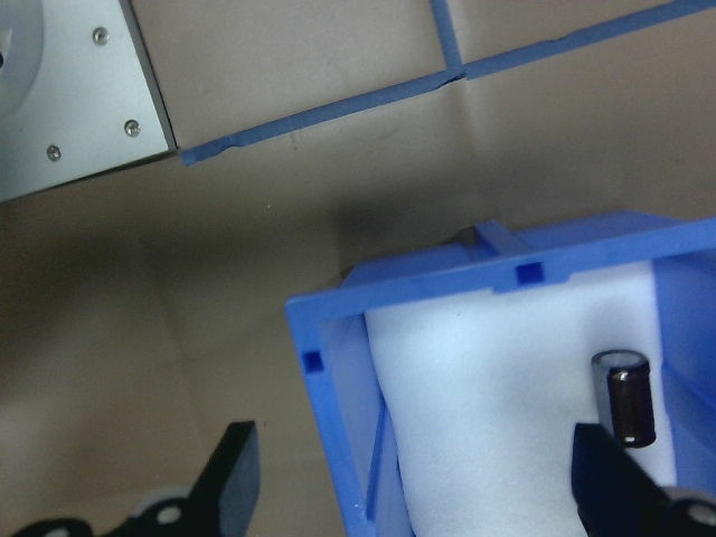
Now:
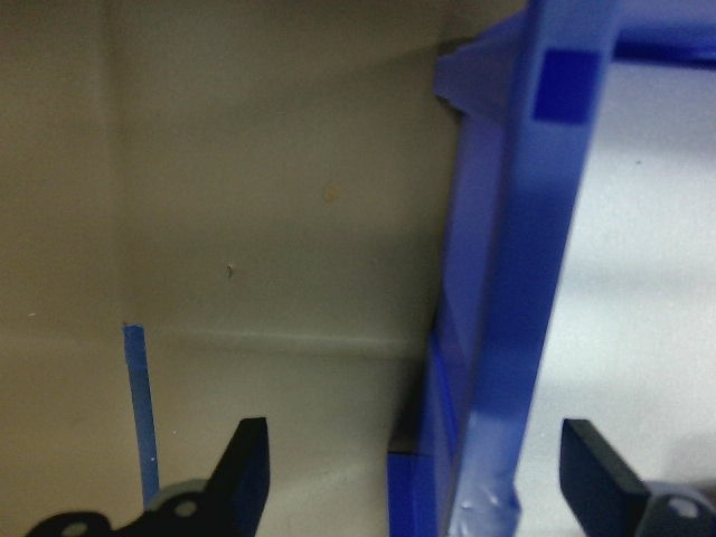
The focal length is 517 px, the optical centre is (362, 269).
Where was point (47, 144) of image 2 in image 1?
[141, 381]
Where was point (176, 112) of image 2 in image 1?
[206, 344]
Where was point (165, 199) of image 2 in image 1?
[211, 394]
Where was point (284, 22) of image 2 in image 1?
[251, 281]
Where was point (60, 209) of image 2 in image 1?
[155, 416]
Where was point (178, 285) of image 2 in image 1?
hidden
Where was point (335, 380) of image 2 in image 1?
hidden
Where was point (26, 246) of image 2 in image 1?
[140, 442]
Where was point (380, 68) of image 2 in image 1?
[311, 288]
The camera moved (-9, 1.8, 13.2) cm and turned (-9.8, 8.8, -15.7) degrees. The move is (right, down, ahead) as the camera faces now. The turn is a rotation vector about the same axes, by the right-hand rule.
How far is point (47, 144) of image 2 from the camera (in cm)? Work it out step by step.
Match in image 1: (141, 381)
Lens distortion: small
With the camera's turn undone = (141, 381) rotated by (9.8, -8.8, 15.7) degrees = (32, 218)
Shift in y = 218 - 144 = 74 px
Pixels from centre = 218 - 269 = -51 px
Depth = (focal length × move down - pixels from centre × move ahead) / shift = (517 × 1.8 - (-51) × 13.2) / 74 = (930.6 - (-673.2)) / 74 = 1603.8 / 74 = 21.7 cm
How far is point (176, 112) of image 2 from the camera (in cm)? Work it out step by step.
Match in image 1: (206, 344)
Lens distortion: small
With the camera's turn undone = (206, 344) rotated by (9.8, -8.8, 15.7) degrees = (113, 199)
Shift in y = 199 - 112 = 87 px
Pixels from centre = 199 - 269 = -70 px
Depth = (focal length × move down - pixels from centre × move ahead) / shift = (517 × 1.8 - (-70) × 13.2) / 87 = (930.6 - (-924)) / 87 = 1854.6 / 87 = 21.3 cm
